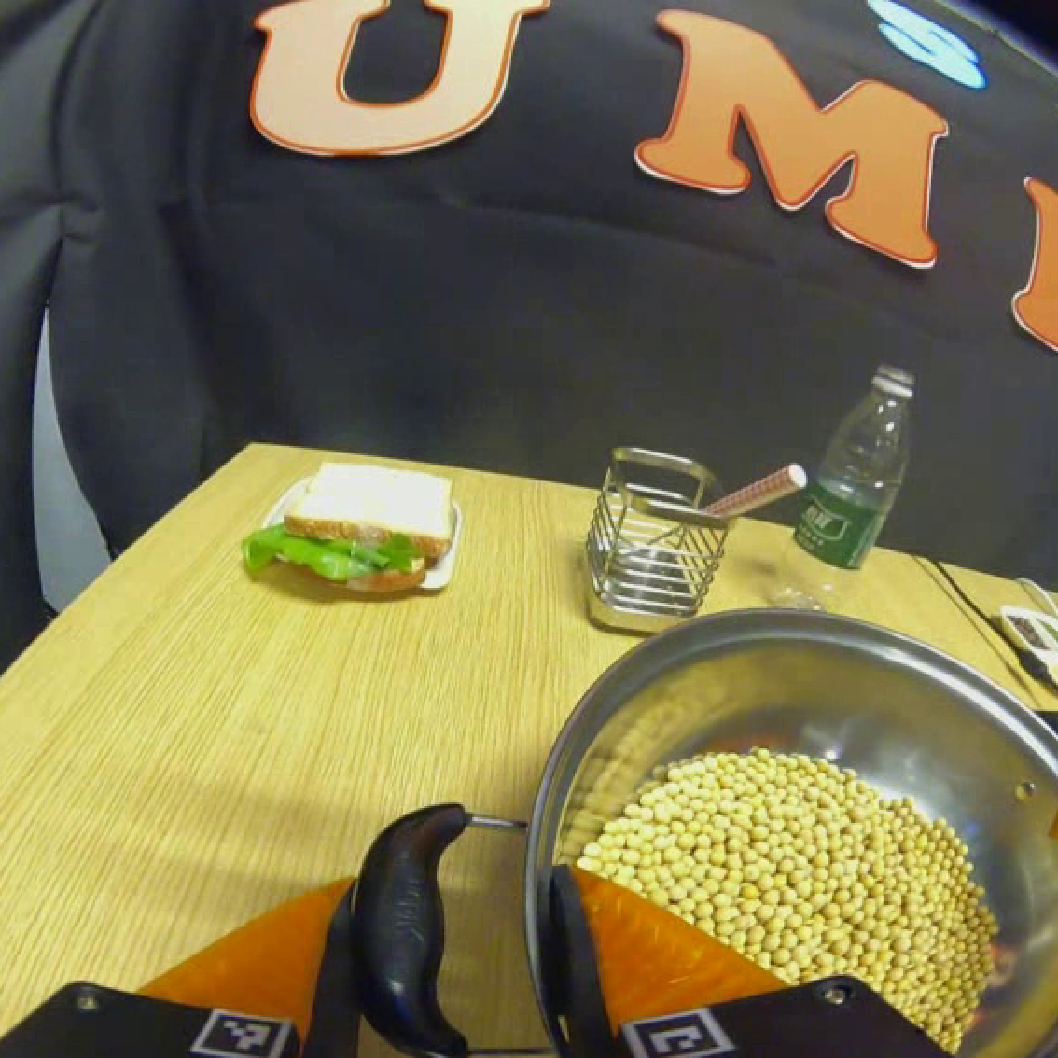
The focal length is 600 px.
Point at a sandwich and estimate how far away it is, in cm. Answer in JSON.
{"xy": [366, 529], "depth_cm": 35.3}
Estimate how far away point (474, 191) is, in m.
0.466
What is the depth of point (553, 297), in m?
0.535
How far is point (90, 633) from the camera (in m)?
0.292
